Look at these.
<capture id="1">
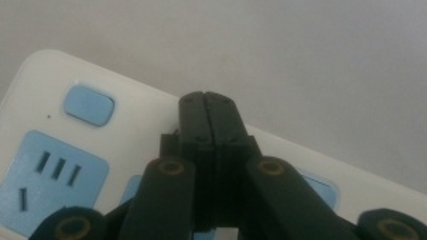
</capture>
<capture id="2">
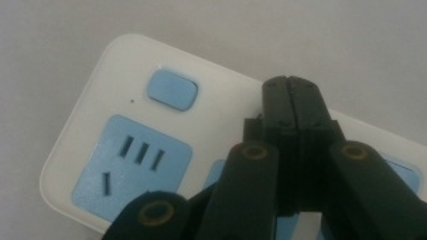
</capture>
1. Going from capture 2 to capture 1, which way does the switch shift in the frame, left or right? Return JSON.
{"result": "left"}
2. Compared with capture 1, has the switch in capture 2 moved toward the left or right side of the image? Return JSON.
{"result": "right"}
